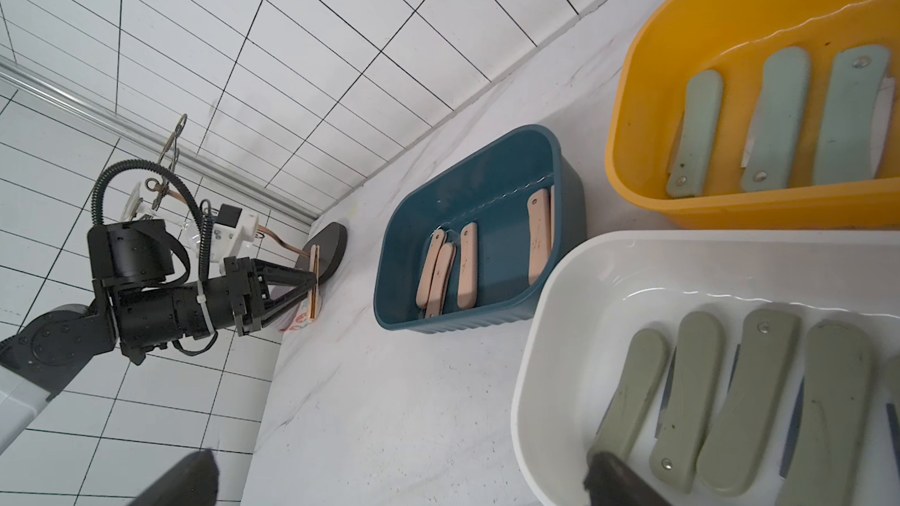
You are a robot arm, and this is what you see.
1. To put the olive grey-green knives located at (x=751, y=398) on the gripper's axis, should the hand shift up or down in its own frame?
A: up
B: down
B: down
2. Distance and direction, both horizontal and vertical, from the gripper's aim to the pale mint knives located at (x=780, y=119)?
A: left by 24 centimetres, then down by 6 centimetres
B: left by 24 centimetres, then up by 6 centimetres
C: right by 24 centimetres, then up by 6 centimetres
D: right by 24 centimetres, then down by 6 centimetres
C: right by 24 centimetres, then up by 6 centimetres
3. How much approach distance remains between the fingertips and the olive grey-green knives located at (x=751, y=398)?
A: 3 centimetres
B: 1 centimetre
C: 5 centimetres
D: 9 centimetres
D: 9 centimetres
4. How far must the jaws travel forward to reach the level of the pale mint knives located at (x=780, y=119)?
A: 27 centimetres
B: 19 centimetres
B: 19 centimetres
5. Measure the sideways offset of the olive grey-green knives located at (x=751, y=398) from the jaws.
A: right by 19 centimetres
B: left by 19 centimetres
A: right by 19 centimetres
